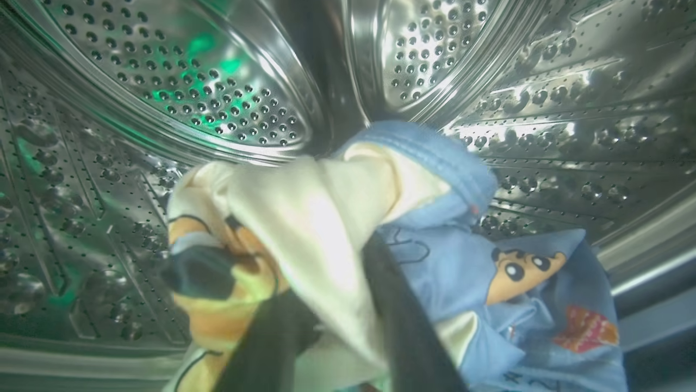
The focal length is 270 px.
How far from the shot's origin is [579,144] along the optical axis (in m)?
0.218

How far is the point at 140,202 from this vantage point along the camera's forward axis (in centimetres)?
24.9

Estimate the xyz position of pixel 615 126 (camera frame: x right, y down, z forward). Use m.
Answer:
(0.207, -0.065, 0.197)

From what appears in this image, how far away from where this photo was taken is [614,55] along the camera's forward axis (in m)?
0.198

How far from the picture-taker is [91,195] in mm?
216

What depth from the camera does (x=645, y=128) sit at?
0.596ft

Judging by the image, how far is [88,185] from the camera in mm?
218

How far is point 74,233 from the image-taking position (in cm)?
19.2

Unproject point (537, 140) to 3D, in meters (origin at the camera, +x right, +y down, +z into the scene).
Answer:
(0.179, -0.065, 0.247)

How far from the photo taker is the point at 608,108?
0.655 feet

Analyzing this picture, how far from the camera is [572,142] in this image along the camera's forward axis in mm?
223

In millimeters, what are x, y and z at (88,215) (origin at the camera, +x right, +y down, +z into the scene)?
(-205, 4, 208)
